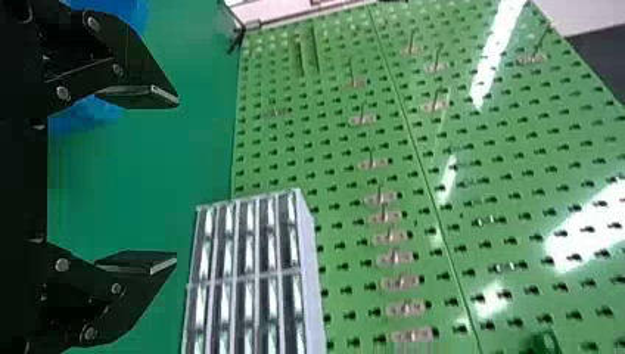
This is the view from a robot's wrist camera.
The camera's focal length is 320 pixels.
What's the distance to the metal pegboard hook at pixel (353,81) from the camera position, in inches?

38.6 inches.

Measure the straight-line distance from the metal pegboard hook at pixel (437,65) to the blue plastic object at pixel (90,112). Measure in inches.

35.9 inches.

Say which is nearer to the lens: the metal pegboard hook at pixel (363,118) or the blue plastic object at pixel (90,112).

The blue plastic object.

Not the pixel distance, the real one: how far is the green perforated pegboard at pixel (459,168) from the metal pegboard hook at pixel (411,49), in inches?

18.1 inches.

